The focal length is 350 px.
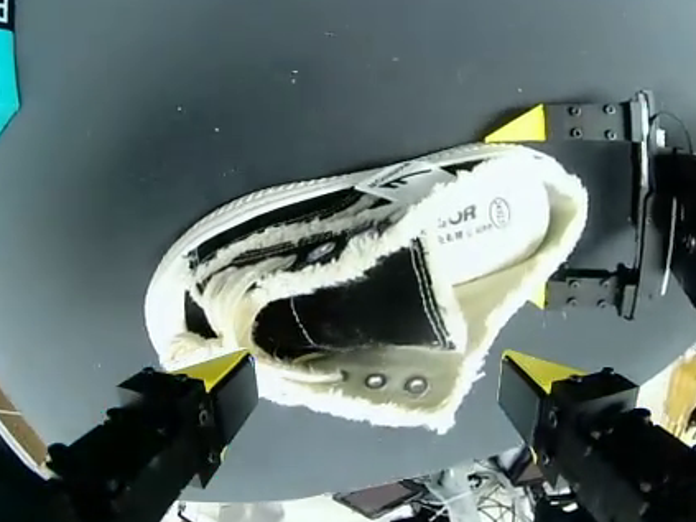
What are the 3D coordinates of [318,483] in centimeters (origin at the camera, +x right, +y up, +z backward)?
(-3.5, -22.8, -30.4)

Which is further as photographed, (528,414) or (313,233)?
(313,233)

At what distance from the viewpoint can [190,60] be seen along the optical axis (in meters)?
0.172

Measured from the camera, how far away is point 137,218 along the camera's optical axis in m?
0.208

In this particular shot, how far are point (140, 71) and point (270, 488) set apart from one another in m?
0.394

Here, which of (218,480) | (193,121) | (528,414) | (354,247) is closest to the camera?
(528,414)

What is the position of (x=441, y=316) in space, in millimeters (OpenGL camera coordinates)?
(33, -21, -121)

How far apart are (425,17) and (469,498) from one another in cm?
118.5

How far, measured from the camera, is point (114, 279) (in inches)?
8.87

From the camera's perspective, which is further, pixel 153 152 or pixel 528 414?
pixel 153 152

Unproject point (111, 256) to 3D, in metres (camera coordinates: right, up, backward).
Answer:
(-0.179, 0.000, -0.218)

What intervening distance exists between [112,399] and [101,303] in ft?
0.397

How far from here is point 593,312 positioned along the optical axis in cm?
22.6

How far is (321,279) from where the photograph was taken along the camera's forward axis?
112 millimetres

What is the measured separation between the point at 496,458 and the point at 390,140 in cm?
121.7

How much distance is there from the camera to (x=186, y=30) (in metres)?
0.164

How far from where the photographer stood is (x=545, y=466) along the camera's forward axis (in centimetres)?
6.8

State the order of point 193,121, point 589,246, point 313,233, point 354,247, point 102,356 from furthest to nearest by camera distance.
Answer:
1. point 102,356
2. point 589,246
3. point 193,121
4. point 313,233
5. point 354,247

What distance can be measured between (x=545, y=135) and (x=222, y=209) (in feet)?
0.606

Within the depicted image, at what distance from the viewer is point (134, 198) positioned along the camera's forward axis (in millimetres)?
203

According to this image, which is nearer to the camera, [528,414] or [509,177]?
[528,414]

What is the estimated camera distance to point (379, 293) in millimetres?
128

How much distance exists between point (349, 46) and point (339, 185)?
3.23 inches
